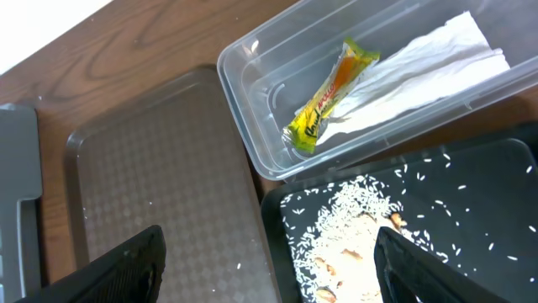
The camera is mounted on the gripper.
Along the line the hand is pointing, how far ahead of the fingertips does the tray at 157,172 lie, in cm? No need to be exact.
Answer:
Roughly 26 cm.
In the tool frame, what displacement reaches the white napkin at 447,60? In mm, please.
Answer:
176 mm right / 41 mm up / 207 mm forward.
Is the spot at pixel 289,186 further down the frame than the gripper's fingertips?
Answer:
No.
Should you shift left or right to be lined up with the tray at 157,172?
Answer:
Left.
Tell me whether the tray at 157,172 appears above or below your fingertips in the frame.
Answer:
Above.
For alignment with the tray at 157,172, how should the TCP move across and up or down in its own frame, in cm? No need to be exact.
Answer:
15 cm left / 11 cm down.
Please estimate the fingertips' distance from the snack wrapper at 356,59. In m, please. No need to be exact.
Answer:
Roughly 0.25 m.
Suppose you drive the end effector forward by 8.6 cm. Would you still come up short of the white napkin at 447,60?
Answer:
Yes.
